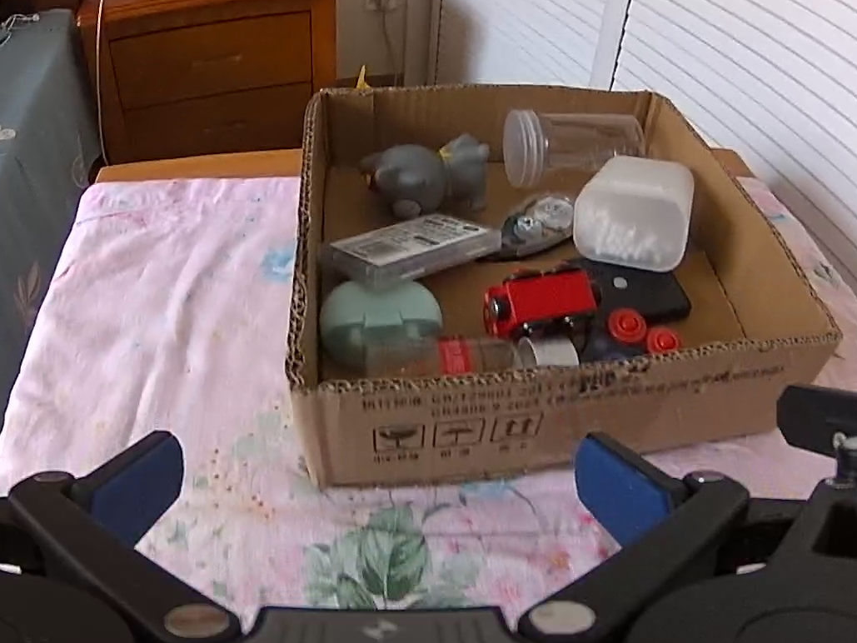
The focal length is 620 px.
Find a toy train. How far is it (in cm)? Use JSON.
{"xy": [541, 303], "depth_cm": 27.3}
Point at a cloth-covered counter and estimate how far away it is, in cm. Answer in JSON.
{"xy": [154, 332], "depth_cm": 33.6}
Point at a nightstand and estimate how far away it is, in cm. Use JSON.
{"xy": [212, 41], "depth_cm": 102.9}
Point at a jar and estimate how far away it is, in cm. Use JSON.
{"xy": [570, 145], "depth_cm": 39.6}
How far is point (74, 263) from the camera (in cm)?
37.3
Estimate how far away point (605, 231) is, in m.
0.33
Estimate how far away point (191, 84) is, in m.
1.08
